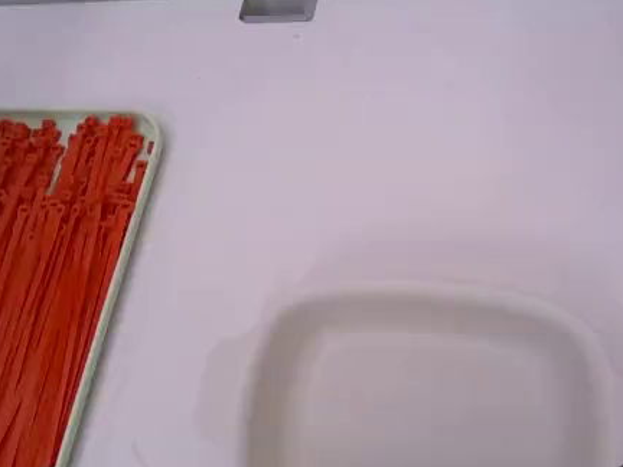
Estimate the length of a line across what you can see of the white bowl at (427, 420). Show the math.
Physical size: about 18.6 cm
Opposite edges: (252, 383), (609, 451)
Size in pixels = sqrt((609 - 252)^2 + (451 - 383)^2) = 363 px
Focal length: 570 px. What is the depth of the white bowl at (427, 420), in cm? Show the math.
Distance = focal length * physical size / size in pixels = 570 * 18.6 / 363 = 29.2 cm
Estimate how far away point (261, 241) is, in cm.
38.9
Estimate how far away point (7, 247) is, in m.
0.413
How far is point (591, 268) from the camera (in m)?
0.337
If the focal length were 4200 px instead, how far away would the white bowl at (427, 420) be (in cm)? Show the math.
Distance = focal length * physical size / size in pixels = 4200 * 18.6 / 363 = 215.2 cm
